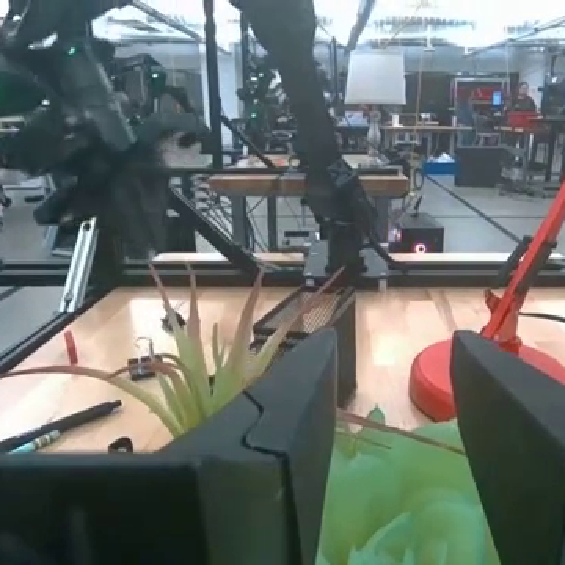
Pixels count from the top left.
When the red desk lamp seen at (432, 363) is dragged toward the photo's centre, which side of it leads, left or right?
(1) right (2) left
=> (2) left
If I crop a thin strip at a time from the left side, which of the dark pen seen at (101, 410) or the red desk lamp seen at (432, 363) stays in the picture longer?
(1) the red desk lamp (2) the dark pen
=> (1) the red desk lamp
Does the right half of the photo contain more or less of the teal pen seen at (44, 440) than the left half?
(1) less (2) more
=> (1) less
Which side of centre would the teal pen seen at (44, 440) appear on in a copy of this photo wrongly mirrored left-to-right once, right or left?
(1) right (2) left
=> (1) right
